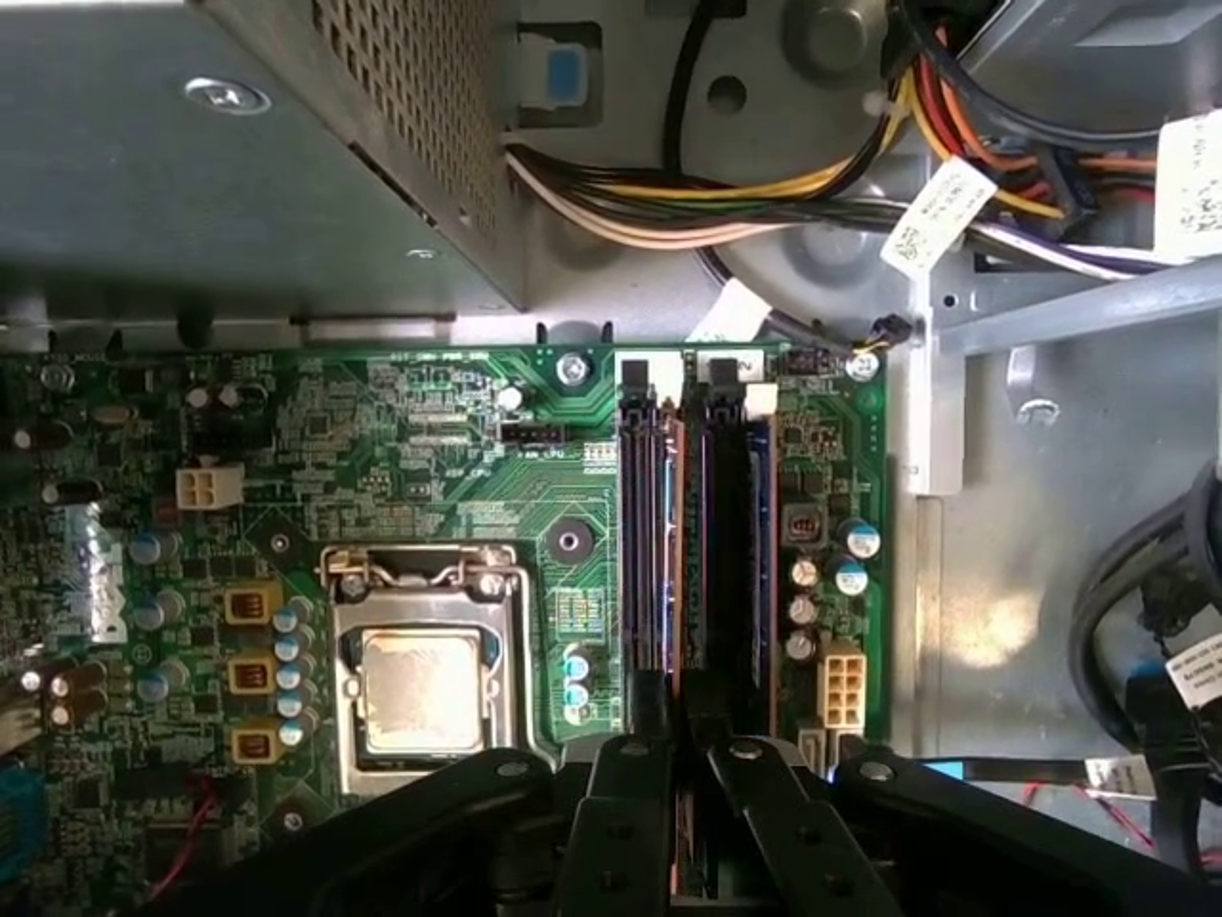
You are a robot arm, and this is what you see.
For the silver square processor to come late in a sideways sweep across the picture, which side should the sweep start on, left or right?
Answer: right
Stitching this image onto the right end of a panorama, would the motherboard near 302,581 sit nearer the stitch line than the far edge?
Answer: yes
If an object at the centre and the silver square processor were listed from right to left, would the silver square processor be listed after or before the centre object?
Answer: after
